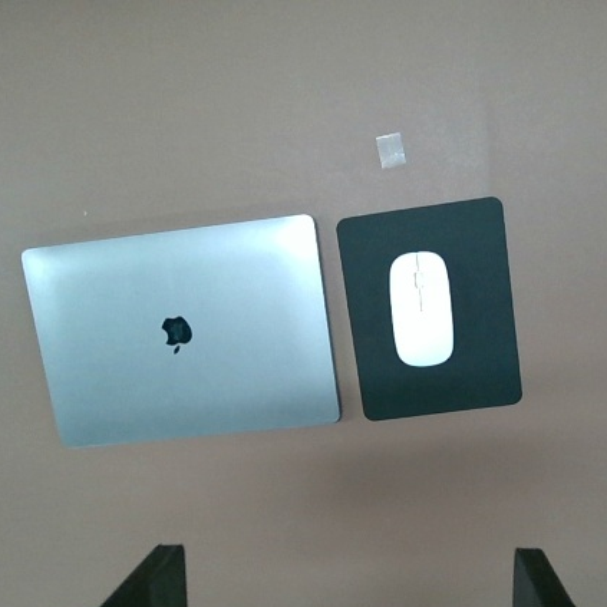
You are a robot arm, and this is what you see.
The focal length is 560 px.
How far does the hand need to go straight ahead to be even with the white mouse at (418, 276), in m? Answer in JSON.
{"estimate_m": 0.400}
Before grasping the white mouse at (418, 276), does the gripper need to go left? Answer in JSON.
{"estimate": false}
